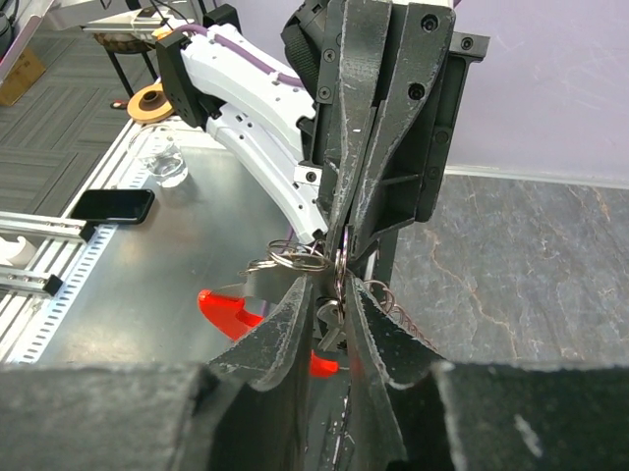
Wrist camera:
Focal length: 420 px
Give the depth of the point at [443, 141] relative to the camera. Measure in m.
Approximately 0.210 meters.
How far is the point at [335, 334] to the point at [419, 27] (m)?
Approximately 0.138 meters.
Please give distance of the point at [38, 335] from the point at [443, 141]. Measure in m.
Approximately 0.706 meters.
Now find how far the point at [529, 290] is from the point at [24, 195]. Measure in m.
Approximately 2.279 meters.
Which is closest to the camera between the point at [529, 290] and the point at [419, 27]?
The point at [419, 27].
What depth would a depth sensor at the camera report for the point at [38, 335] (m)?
Approximately 0.673 meters.
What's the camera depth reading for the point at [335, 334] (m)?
Approximately 0.172 meters.
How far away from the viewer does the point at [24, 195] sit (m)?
Approximately 2.087 meters.
